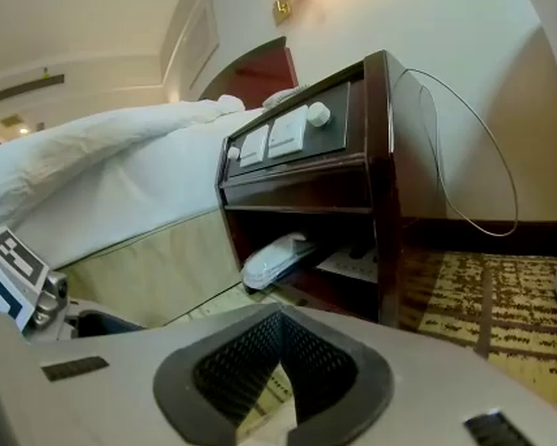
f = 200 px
camera-to-surface at 390,339 distance ... 0.071 m.
distance camera to the surface at 179,260 ... 0.550 m.
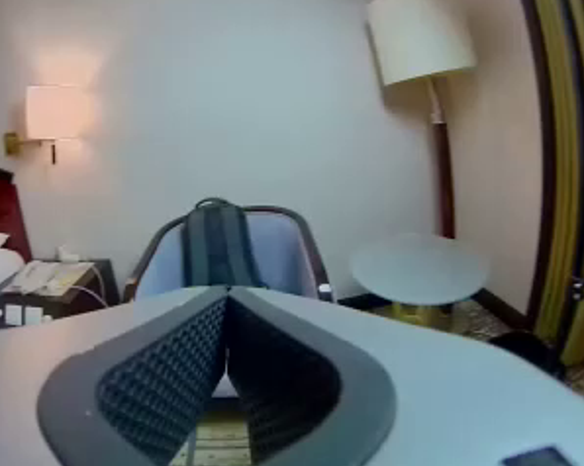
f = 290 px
camera-to-surface at 10,75 distance ... 0.999 m.
distance camera to the surface at 12,18 ... 0.872 m.
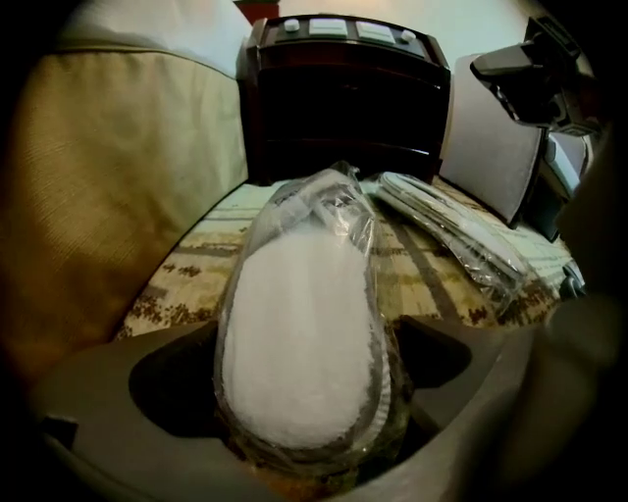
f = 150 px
camera-to-surface at 403,224 distance ... 0.227 m.
distance camera to the surface at 207,219 ... 0.245 m.
